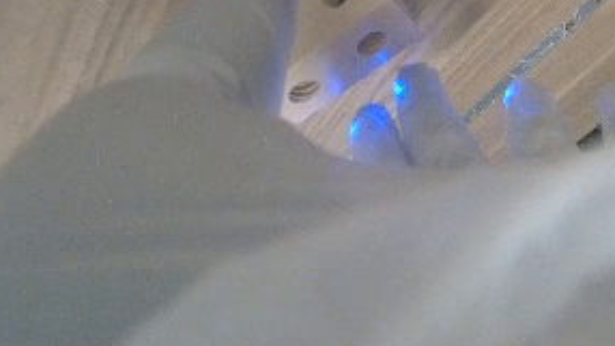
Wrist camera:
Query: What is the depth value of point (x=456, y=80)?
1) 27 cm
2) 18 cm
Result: 1
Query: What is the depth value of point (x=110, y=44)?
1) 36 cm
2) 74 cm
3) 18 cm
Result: 3
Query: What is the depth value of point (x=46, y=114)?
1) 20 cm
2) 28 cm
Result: 1
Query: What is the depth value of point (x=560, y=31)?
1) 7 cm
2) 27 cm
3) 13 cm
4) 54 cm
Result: 2
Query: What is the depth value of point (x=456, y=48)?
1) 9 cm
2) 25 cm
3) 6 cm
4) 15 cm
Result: 2
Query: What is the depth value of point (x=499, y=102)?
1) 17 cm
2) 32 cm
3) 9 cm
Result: 2
